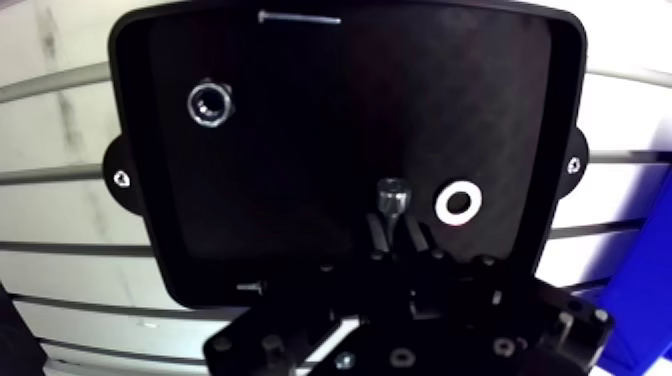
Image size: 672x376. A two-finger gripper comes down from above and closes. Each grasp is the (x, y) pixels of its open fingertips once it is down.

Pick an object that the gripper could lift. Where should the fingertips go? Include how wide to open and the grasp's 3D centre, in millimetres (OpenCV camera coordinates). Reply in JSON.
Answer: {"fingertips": [[177, 68], [251, 130]], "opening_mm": 41, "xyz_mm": [-43, -38, 149]}

